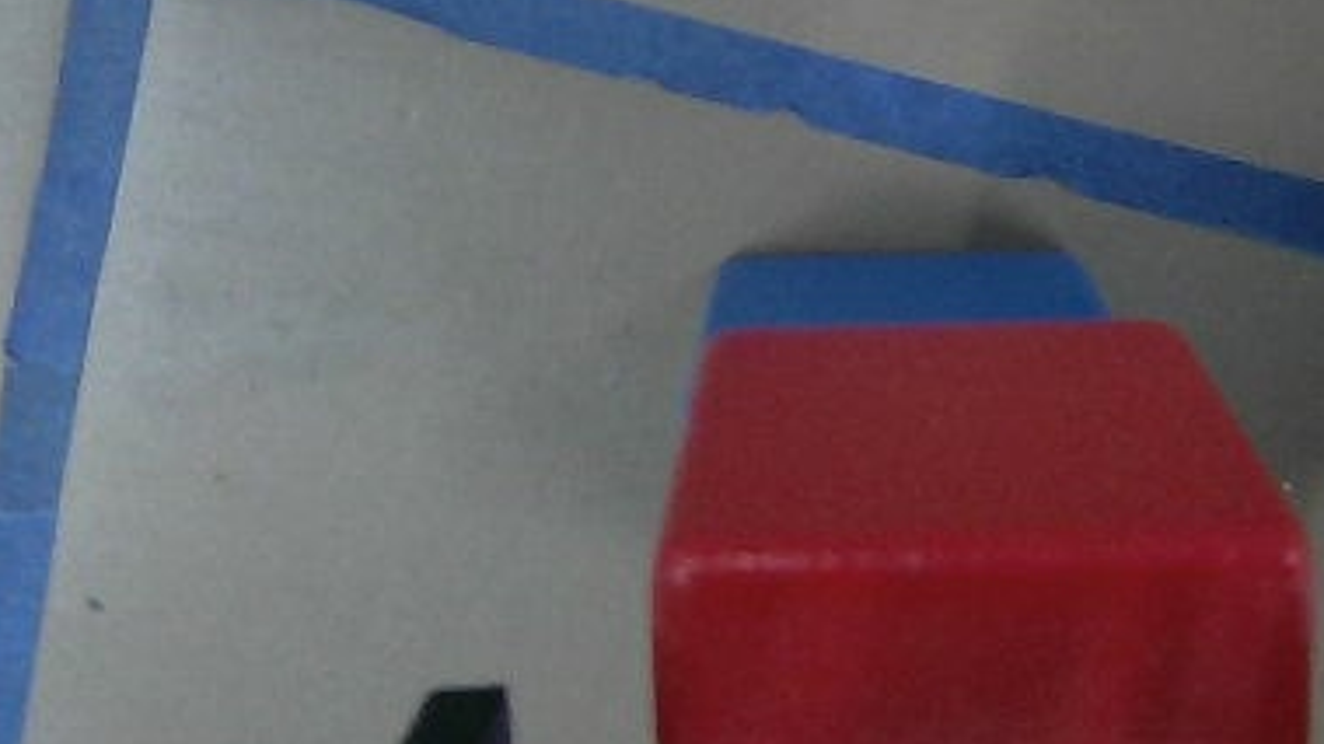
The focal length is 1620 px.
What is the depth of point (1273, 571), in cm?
12.1
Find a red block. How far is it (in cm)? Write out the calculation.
Location: (983, 651)
Edges: (655, 614), (1311, 614)
Span in the image = 1311 - 655 = 656 px
True span ≈ 4.9 cm
Distance from the camera = focal length × true span / span in the image = 1620 × 4.9 / 656 = 12.1 cm
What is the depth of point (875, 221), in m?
0.213
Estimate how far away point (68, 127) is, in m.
0.210
